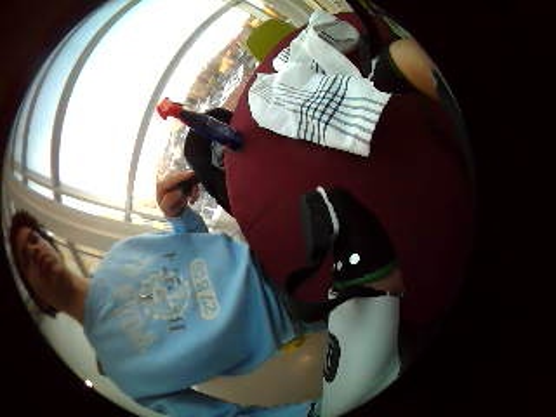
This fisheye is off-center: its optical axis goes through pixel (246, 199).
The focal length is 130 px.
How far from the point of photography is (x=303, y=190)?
0.18 m

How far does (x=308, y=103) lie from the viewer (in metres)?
0.16

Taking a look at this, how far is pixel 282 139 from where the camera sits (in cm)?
21.9

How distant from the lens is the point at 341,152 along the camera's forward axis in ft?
0.45

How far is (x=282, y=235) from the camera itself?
19.6 cm

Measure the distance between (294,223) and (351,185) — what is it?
0.298 ft

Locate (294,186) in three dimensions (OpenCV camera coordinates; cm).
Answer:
(7.0, -1.9, 19.1)

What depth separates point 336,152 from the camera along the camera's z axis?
0.466 feet

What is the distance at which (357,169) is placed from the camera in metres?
0.12

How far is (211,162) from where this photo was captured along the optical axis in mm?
712

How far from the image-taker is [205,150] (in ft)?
2.35

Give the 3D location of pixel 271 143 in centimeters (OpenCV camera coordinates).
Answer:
(4.7, -10.5, 23.8)

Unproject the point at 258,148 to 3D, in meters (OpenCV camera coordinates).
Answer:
(0.024, -0.107, 0.270)
